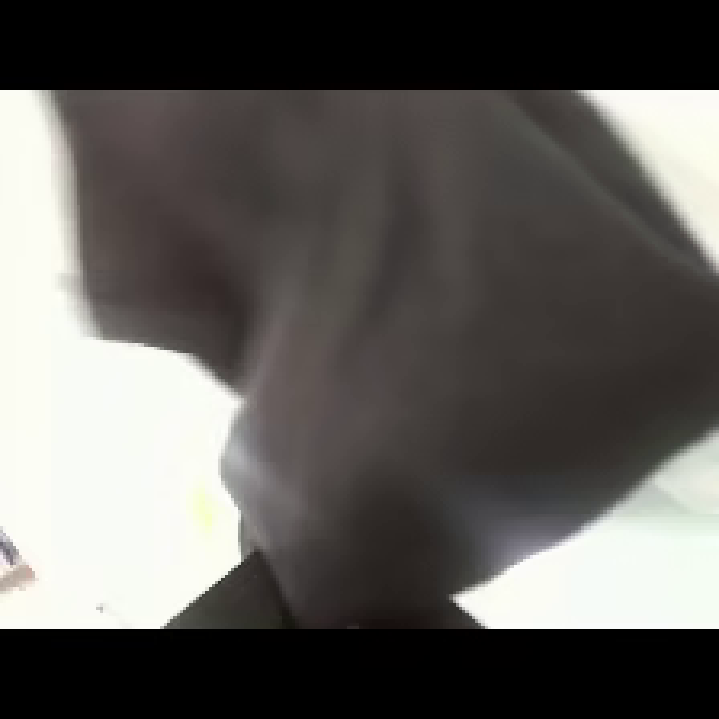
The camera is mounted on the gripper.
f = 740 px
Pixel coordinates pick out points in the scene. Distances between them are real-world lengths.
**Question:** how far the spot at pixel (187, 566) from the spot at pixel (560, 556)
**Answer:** approx 36.3 cm

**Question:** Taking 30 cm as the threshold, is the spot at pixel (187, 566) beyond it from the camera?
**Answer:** yes

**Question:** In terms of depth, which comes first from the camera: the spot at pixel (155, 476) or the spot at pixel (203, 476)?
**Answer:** The spot at pixel (203, 476) is nearer.

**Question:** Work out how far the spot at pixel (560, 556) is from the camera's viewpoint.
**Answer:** Estimated at 24.1 cm.

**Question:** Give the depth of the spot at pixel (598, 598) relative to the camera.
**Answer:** Its depth is about 23.3 cm.

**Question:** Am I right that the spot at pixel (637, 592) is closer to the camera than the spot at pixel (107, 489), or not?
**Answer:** yes

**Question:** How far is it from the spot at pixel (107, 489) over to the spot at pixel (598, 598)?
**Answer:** That's roughly 52.8 cm.

